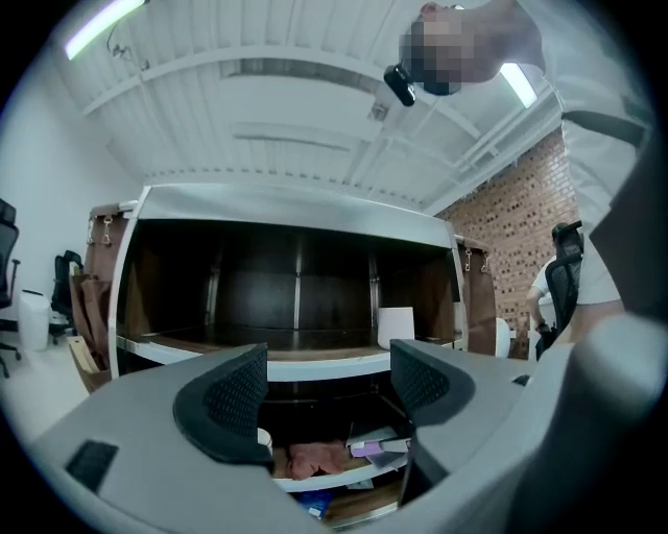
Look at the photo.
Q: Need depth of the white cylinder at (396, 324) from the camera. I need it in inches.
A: I'd estimate 12.0in.
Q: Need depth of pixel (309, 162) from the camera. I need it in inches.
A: I'd estimate 86.5in.
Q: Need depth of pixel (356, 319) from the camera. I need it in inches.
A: I'd estimate 26.5in.
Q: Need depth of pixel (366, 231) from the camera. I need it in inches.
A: I'd estimate 11.0in.
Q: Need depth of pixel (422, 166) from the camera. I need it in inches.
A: I'd estimate 73.1in.
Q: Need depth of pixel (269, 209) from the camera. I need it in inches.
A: I'd estimate 9.9in.
